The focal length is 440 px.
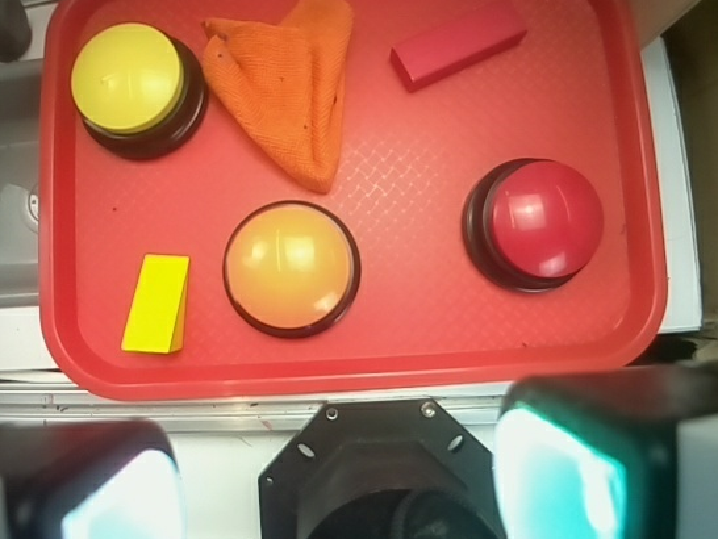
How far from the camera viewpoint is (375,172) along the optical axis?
29.1 cm

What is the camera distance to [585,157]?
30.1 cm

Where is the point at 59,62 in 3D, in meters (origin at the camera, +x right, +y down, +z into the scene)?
(-0.203, -0.142, 0.278)

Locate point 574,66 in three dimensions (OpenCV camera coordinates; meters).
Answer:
(0.153, -0.145, 0.307)

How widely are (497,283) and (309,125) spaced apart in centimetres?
15.9

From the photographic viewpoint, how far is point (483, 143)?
297 mm

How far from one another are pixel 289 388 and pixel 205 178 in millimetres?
147

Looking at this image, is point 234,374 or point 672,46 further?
point 672,46

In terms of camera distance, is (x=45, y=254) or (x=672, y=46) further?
(x=672, y=46)

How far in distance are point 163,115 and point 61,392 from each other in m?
0.194

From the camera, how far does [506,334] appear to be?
287 mm

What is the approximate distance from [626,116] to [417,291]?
0.191m

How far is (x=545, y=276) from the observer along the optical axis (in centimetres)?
26.9

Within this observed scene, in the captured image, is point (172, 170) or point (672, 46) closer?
point (172, 170)

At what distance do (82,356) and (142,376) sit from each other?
41 mm

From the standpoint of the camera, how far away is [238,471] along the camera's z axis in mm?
270

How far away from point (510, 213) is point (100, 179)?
0.872 ft

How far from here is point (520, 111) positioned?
11.87 inches

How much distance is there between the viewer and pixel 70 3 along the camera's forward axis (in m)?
0.281

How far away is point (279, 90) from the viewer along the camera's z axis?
0.274 meters

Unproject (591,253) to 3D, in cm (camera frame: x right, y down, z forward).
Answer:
(14.4, -1.0, 26.8)
